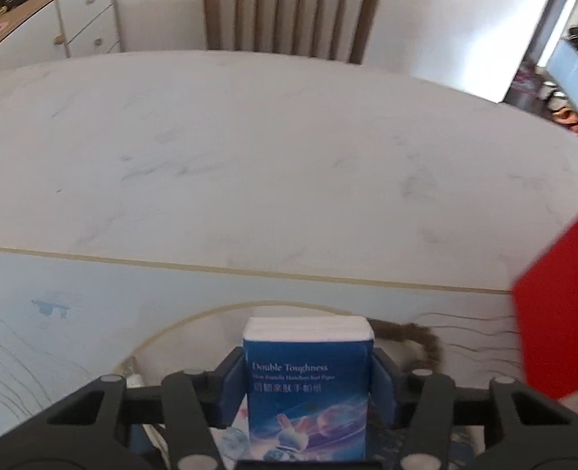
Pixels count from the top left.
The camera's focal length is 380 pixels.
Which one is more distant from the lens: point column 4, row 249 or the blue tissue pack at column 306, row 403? Point column 4, row 249.
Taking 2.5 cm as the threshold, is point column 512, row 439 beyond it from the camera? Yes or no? Yes.
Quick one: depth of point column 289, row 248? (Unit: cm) Roughly 26.1 cm.
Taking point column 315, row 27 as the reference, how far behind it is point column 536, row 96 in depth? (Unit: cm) Roughly 111.5 cm.
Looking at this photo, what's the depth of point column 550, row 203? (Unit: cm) Roughly 31.5 cm.
